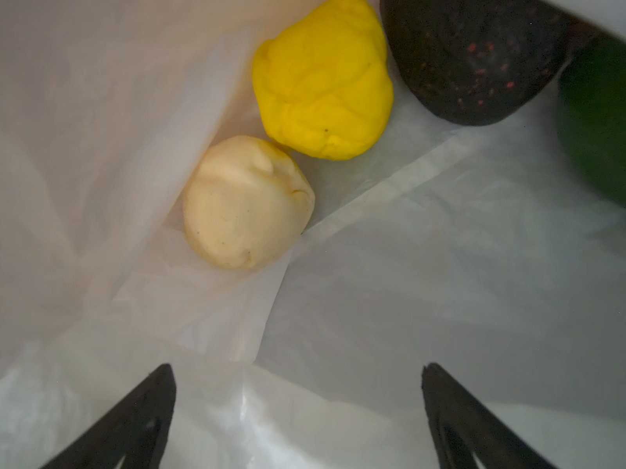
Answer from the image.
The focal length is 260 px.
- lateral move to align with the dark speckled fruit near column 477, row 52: 7.0 centimeters right
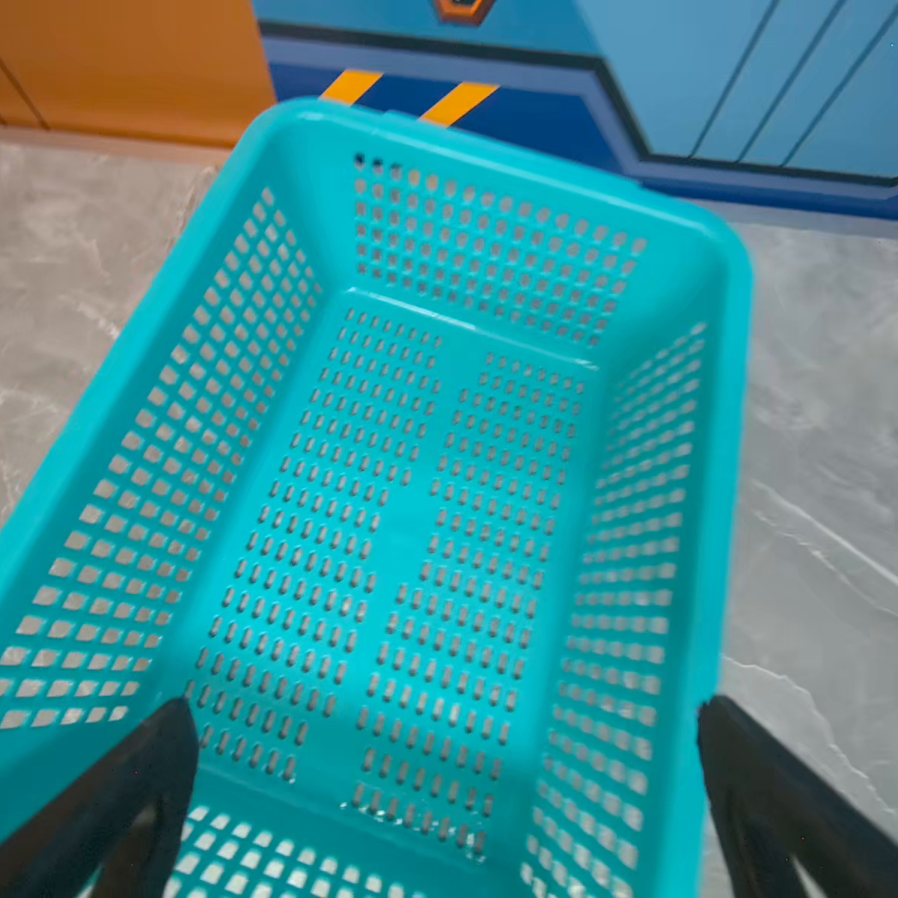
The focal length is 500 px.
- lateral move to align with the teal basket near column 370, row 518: 4.9 centimeters left
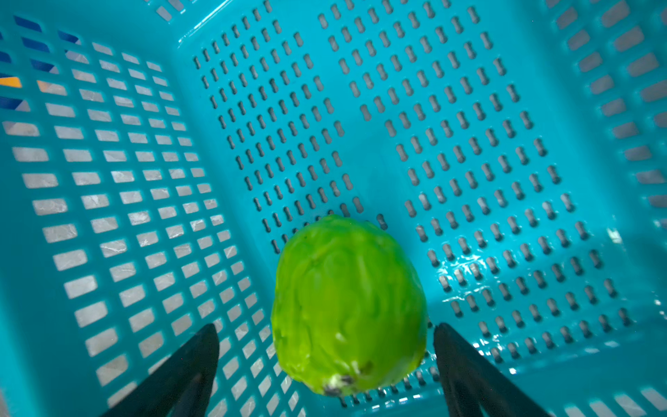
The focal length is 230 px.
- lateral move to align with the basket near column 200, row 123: 9.3 centimeters left
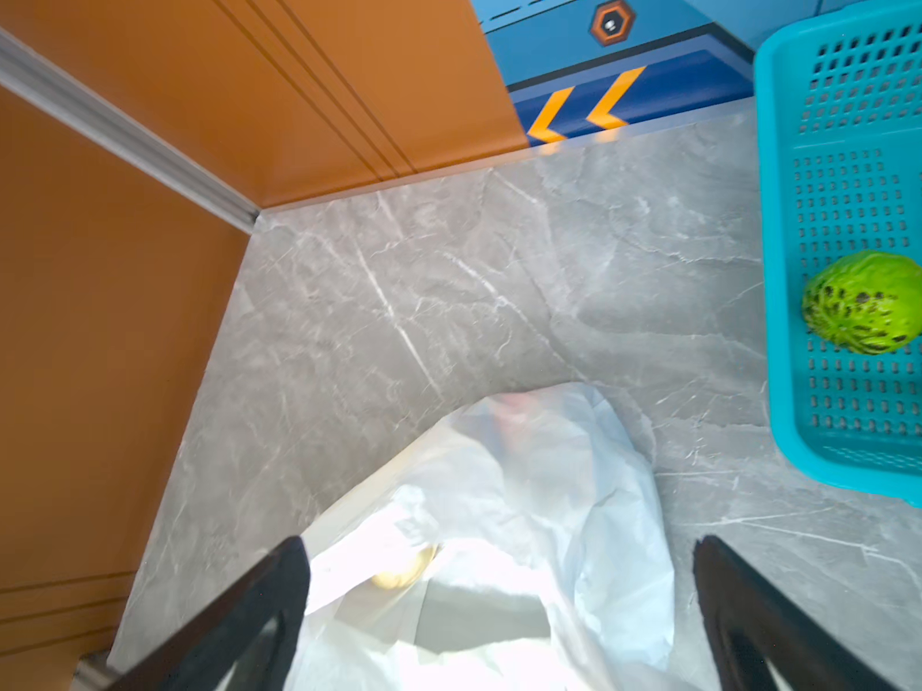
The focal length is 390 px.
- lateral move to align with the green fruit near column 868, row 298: 26.2 centimeters right
